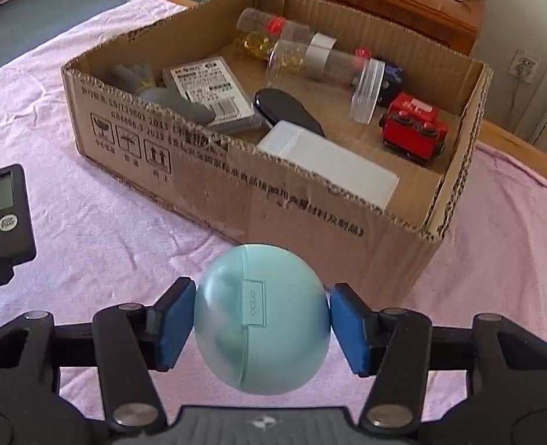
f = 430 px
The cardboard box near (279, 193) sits 21.9 cm from the camera.
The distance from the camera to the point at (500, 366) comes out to 7.1 cm.
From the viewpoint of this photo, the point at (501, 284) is 27.8 cm away.
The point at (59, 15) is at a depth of 60.9 cm.
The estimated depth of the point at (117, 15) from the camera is 45.1 cm.
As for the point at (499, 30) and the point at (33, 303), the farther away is the point at (499, 30).
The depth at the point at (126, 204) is 28.0 cm.
